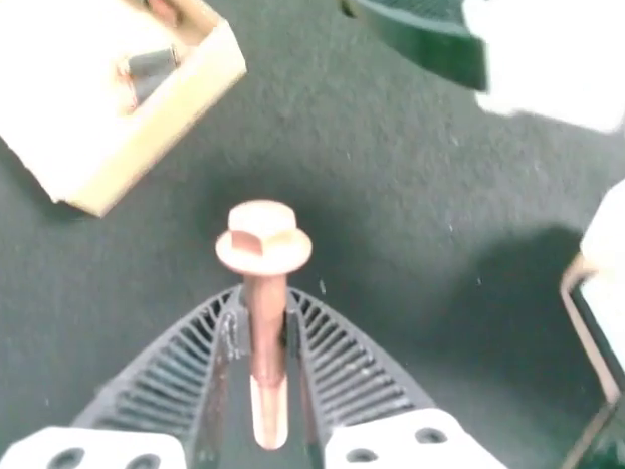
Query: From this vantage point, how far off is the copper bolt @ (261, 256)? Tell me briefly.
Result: Looks like 106 mm.
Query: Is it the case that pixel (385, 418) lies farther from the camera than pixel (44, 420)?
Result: no
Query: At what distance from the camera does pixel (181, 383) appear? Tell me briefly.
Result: 90 mm from the camera.
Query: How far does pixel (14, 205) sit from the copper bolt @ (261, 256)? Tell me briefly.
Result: ~344 mm
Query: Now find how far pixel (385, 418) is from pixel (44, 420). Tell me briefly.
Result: I'd say 314 mm.
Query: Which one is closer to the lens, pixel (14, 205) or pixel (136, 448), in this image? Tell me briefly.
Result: Closer: pixel (136, 448)
